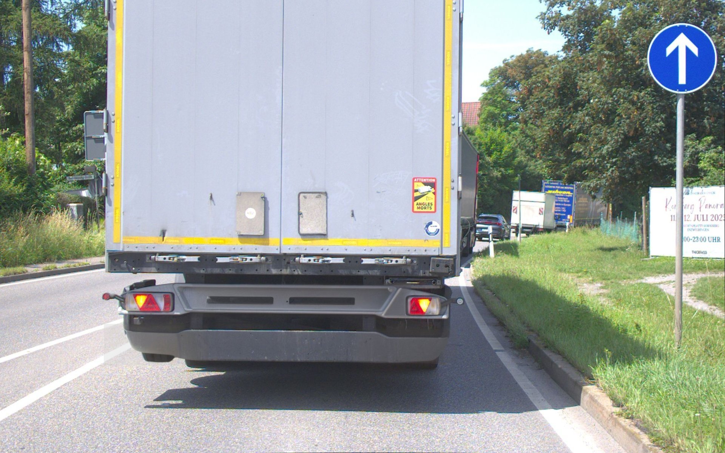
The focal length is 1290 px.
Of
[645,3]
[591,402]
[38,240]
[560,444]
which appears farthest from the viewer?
[645,3]

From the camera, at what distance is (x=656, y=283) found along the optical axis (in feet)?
83.6

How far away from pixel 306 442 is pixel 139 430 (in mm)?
1164

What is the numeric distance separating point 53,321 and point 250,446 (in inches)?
348

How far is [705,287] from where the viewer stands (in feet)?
81.0

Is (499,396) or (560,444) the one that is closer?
(560,444)

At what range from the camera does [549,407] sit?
9906 mm

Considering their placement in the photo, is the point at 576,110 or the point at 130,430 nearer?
the point at 130,430

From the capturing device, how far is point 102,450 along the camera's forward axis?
8.04 metres

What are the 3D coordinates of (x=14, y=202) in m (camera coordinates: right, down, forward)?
(-8.56, -0.47, 32.04)

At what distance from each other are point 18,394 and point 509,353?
550 cm

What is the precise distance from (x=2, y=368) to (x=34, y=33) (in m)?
31.9

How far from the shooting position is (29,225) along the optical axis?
29.4m

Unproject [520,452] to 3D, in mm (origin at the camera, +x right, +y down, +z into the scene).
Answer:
(998, 1422, 8034)

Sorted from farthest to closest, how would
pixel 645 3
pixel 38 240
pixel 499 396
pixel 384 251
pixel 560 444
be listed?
pixel 645 3
pixel 38 240
pixel 499 396
pixel 384 251
pixel 560 444

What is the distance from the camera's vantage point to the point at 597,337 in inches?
497

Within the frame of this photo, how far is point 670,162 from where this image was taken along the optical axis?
35.8 m

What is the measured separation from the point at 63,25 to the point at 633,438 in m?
34.6

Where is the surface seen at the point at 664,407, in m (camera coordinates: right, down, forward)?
(1.97, 1.19, 8.35)

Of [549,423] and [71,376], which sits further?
[71,376]

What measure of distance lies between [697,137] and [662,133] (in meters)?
0.99

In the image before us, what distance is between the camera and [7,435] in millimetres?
8441

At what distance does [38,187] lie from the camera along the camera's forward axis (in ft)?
112
